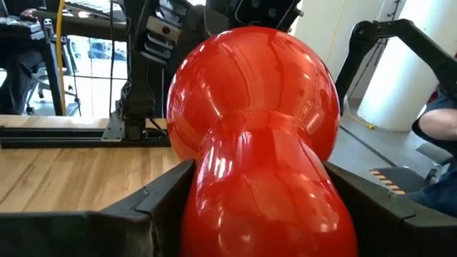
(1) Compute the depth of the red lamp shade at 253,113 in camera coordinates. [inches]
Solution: About 3.8 inches from the camera.
